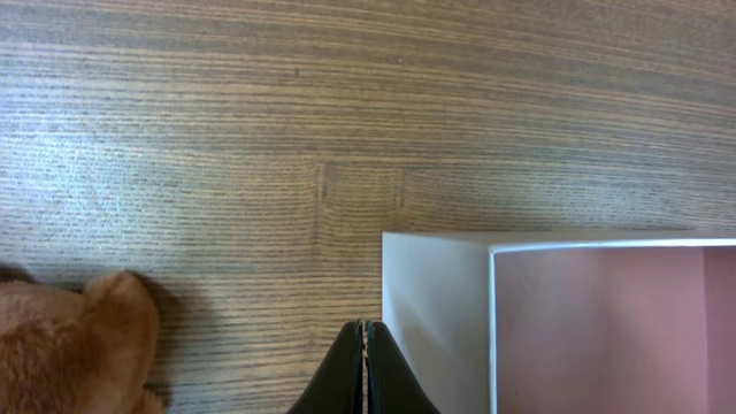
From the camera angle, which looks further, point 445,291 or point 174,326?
point 174,326

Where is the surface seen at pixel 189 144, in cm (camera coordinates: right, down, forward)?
(-7.5, -2.7, 15.5)

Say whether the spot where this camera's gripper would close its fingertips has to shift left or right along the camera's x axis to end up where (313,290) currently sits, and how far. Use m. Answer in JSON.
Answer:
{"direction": "left", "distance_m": 0.023}

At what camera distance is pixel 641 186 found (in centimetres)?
20.4

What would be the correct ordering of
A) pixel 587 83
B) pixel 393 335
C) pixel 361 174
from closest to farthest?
pixel 393 335 < pixel 361 174 < pixel 587 83

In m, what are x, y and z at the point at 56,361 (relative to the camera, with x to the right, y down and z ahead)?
(-0.084, 0.041, 0.099)

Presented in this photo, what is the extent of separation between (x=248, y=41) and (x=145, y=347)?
0.423ft

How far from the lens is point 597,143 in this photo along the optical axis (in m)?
0.199

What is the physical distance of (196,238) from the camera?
6.07 inches

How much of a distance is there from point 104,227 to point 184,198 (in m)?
0.032

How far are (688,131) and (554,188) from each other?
0.097 meters

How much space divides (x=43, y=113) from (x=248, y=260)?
98 millimetres

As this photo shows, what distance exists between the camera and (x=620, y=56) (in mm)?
205

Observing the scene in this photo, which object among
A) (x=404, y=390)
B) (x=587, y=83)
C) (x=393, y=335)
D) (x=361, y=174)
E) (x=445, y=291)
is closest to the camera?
(x=404, y=390)

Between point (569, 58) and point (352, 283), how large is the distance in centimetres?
16.4

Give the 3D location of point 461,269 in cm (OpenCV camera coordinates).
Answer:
(2.4, 1.6, 9.9)

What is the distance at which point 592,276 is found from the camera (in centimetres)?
19.5

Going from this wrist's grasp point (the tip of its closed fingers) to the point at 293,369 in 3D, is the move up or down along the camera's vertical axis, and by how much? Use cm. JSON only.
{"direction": "down", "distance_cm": 3.6}

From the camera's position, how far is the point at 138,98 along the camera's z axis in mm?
152

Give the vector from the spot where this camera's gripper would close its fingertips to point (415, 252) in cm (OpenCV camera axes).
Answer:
(1.7, -1.8, 3.6)

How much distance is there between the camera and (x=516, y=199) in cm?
18.7

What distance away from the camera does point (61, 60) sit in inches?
5.76

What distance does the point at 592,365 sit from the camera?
192mm

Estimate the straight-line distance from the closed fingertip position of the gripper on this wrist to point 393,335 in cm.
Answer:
5.8

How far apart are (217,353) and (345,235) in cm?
7.2

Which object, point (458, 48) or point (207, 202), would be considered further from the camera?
point (458, 48)

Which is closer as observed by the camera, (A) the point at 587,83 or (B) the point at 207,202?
(B) the point at 207,202
